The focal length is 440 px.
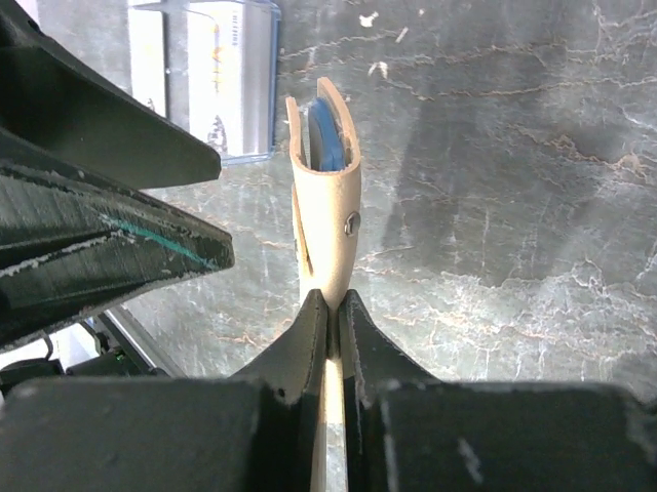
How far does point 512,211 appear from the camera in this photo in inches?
7.33

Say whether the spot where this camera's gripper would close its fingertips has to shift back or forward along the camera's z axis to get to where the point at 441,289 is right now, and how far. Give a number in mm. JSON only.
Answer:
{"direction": "forward", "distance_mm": 70}

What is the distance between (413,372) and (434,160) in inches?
5.77

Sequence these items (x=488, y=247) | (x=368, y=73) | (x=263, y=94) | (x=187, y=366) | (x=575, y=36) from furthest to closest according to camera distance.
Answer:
1. (x=187, y=366)
2. (x=263, y=94)
3. (x=368, y=73)
4. (x=488, y=247)
5. (x=575, y=36)

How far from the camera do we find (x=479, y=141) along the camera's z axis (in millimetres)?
190

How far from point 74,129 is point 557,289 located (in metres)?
0.203

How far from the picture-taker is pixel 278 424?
4.1cm

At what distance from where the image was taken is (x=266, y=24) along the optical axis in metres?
0.254

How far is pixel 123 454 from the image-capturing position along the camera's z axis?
3.0cm

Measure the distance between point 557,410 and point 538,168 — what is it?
165mm

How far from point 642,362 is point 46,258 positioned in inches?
8.03

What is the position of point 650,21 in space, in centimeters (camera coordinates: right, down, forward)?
(10.5, -7.4, 14.1)

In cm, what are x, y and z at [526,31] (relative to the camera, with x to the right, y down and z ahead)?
(7.6, -8.3, 16.8)

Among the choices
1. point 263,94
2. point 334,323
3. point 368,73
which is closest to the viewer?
point 334,323

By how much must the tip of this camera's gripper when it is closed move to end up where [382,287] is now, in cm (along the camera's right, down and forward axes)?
(2.7, 0.5, 9.7)

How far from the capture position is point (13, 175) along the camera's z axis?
0.107 m

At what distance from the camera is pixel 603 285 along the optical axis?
0.168 meters

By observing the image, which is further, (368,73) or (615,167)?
(368,73)

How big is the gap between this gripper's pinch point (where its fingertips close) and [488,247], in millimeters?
86

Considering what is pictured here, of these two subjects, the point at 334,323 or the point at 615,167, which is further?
the point at 615,167

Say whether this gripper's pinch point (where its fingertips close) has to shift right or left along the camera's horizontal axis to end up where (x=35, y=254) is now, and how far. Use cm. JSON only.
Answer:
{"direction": "left", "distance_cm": 8.1}

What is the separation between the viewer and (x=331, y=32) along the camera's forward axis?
0.765 ft

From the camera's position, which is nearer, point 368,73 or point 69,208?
point 69,208

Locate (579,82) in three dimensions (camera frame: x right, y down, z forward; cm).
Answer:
(9.2, -6.0, 15.9)

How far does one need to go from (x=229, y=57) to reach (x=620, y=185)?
0.210m

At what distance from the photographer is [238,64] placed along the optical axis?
25.3 centimetres
